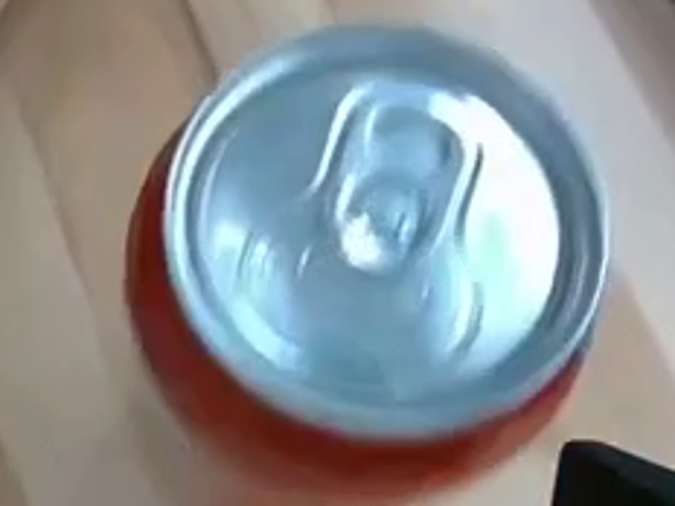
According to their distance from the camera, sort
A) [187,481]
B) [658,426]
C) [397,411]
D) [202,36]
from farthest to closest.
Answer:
1. [202,36]
2. [658,426]
3. [187,481]
4. [397,411]

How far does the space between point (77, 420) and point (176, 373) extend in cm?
11.4

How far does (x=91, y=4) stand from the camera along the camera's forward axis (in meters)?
0.268

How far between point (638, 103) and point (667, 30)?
0.026 m

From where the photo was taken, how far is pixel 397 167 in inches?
4.85

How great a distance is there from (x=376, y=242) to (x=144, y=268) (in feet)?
0.098

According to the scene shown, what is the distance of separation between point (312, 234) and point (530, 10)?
186 mm

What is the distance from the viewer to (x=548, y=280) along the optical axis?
12.1 cm

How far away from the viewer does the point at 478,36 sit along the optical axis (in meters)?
0.278

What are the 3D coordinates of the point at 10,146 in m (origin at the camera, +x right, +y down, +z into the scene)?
(-0.088, -0.029, 0.248)

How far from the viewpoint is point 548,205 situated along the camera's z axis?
0.408 ft

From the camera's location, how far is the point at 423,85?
0.128 meters

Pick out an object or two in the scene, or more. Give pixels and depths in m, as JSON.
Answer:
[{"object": "orange-red can", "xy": [373, 277], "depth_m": 0.117}]

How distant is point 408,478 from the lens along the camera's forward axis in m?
0.117

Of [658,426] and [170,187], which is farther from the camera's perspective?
[658,426]

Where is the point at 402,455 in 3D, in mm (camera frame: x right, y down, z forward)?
(7, 24, 114)

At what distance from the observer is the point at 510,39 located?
0.279 m

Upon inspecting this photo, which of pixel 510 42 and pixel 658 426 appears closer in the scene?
pixel 658 426
